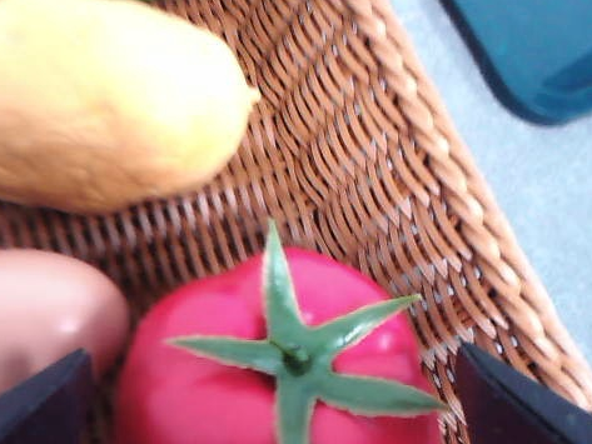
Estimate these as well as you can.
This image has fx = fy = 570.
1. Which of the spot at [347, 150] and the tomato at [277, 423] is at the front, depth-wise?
The tomato at [277, 423].
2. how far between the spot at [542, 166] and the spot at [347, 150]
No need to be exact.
10 cm.
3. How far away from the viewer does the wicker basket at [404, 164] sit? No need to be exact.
17 cm.
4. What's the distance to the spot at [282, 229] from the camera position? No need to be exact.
21 cm.
